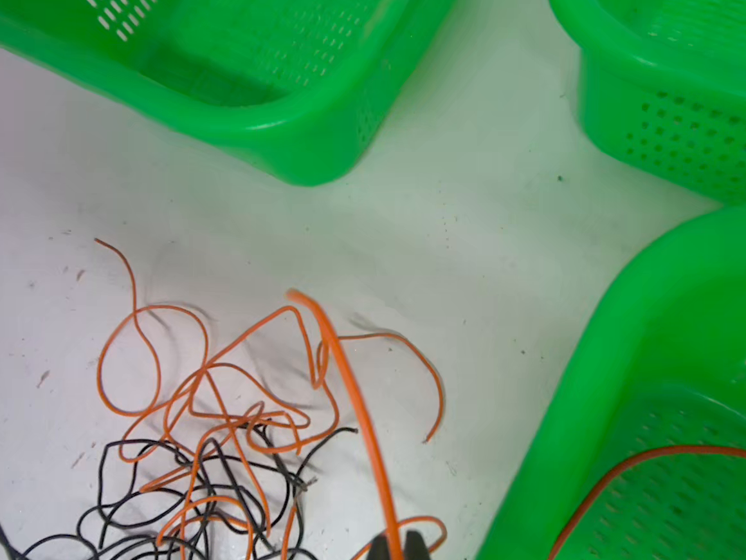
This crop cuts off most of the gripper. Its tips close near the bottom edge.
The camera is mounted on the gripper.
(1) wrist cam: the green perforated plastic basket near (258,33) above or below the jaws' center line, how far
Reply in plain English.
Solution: Seen from the wrist camera, the green perforated plastic basket near (258,33) sits off the gripper axis vertically, at 4.5 in up.
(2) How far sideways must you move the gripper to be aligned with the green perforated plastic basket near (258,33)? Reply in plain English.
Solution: For the fingers to line up with the green perforated plastic basket near (258,33), the hand should shift 3.6 in left.
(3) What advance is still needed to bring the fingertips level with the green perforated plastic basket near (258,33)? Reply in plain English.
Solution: The remaining forward travel before the fingers are even with the green perforated plastic basket near (258,33) is 12.0 in.
